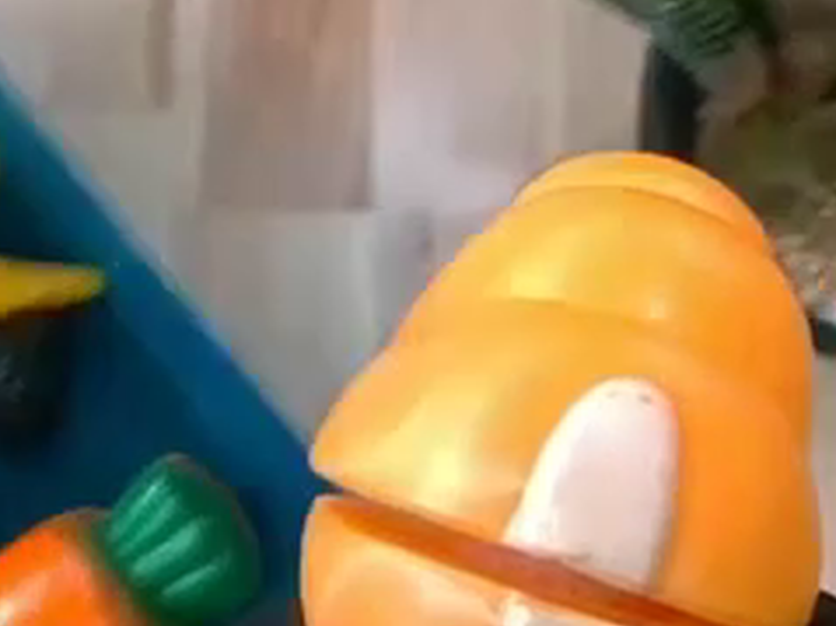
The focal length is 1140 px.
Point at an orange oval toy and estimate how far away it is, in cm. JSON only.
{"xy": [561, 554], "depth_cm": 7.8}
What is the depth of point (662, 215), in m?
0.094
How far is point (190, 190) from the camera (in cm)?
25.0
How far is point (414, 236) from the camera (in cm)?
25.6
